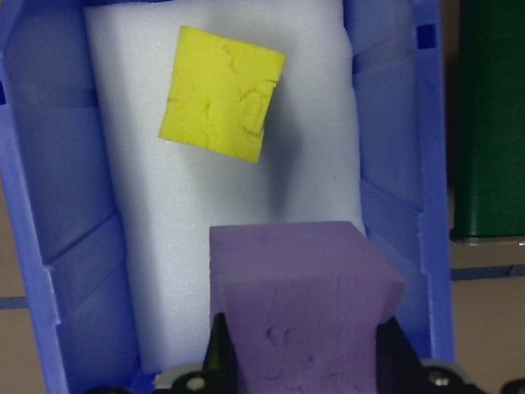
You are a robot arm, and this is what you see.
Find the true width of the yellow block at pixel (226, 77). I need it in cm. ~5.3 centimeters
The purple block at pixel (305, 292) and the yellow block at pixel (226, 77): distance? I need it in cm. ~14.2 centimeters
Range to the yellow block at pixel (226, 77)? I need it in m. ~0.244 meters
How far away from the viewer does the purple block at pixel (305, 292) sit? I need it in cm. ~13.7 centimeters
